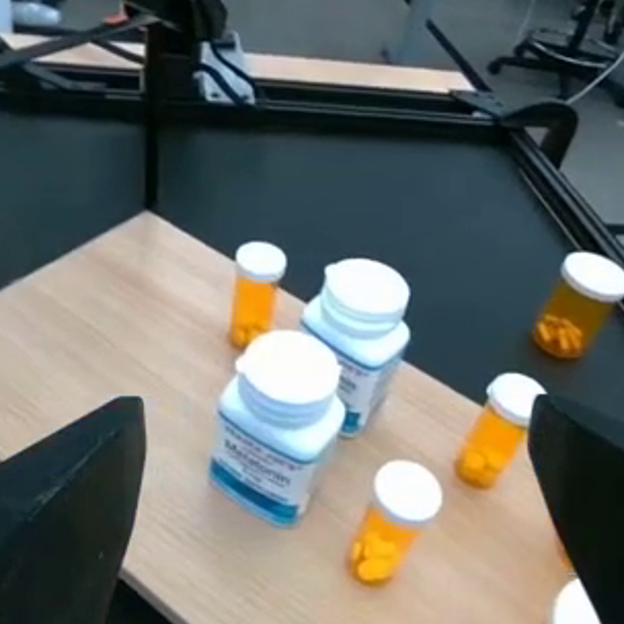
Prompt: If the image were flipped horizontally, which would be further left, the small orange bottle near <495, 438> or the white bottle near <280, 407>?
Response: The small orange bottle

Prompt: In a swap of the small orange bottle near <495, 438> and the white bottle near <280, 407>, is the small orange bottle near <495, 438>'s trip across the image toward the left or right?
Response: Left

